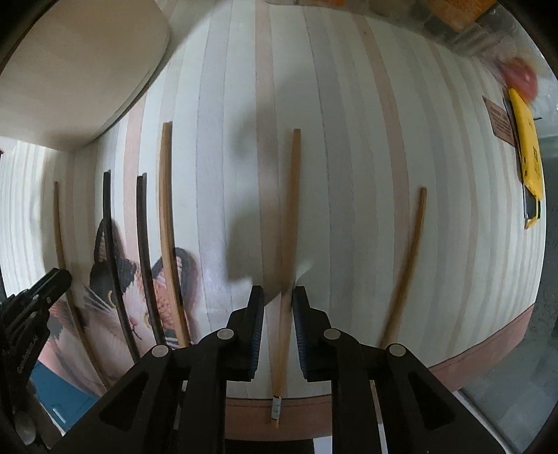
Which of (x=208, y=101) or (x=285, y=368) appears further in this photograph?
(x=285, y=368)

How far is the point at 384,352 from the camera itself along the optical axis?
0.062 m

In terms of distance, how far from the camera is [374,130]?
11.2cm

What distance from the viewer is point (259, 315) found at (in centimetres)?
9.5

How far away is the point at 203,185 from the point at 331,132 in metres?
0.080

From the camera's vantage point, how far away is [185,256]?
0.118 m

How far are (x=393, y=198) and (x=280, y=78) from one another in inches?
4.03

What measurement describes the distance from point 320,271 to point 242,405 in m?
0.127

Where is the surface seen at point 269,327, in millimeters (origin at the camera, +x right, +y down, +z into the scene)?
(-6, 55, 124)

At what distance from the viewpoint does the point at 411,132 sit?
0.112 m

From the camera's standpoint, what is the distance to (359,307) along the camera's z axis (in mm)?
124

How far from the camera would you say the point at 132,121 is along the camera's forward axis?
0.352 ft

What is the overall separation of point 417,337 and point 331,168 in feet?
0.462

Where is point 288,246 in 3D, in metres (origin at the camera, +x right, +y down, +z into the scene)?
(0.005, 0.005, 0.119)

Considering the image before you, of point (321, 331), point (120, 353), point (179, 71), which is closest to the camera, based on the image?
point (321, 331)

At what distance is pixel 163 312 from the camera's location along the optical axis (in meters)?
0.122

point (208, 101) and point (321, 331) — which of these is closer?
point (321, 331)

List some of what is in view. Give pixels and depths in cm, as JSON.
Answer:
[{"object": "light wooden chopstick", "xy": [289, 223], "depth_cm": 11.7}]
